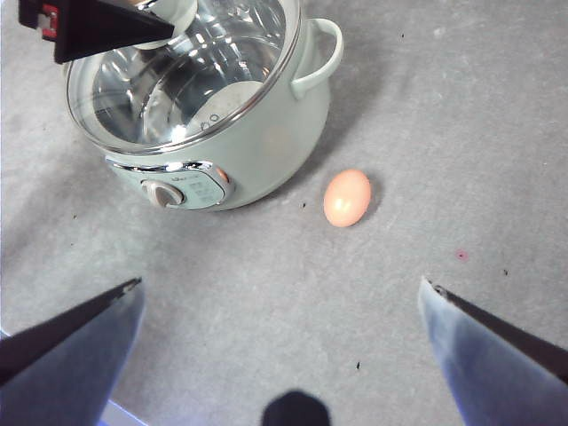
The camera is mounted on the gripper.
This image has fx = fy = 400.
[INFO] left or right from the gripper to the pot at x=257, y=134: Left.
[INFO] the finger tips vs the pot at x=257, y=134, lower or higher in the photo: Lower.
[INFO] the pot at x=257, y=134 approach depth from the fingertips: 8.8 inches.
